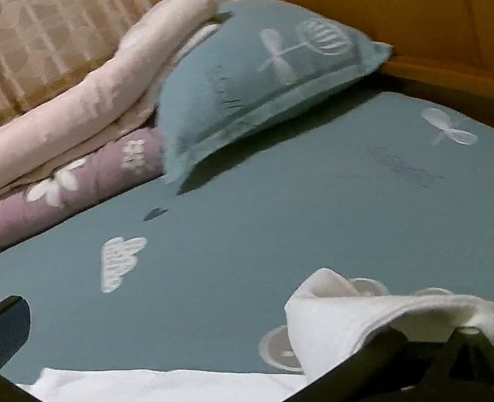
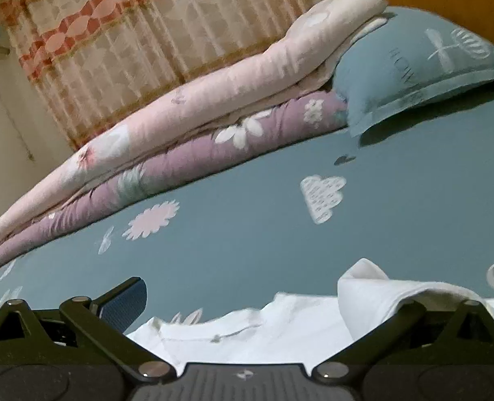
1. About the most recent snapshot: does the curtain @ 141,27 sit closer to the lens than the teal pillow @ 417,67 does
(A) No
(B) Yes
A
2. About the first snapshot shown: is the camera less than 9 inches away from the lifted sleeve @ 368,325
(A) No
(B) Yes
B
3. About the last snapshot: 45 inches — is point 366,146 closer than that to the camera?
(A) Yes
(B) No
A
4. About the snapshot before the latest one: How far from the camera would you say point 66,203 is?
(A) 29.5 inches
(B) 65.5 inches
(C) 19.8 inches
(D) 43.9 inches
A
